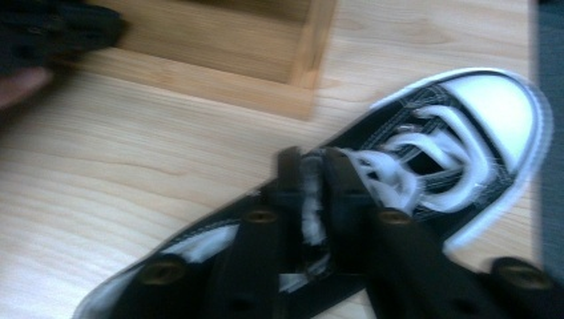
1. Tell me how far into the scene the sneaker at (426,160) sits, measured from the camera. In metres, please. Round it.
0.14m.
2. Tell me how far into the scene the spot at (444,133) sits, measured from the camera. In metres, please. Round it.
0.15m.
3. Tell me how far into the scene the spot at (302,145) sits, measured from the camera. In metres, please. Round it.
0.20m.
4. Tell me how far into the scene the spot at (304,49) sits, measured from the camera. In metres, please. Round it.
0.21m.
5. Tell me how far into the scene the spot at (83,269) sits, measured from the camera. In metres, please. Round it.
0.18m.
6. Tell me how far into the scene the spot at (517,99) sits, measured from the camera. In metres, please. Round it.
0.16m.
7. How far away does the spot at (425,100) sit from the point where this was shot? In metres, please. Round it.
0.16m.
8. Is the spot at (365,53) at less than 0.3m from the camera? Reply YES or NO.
YES.
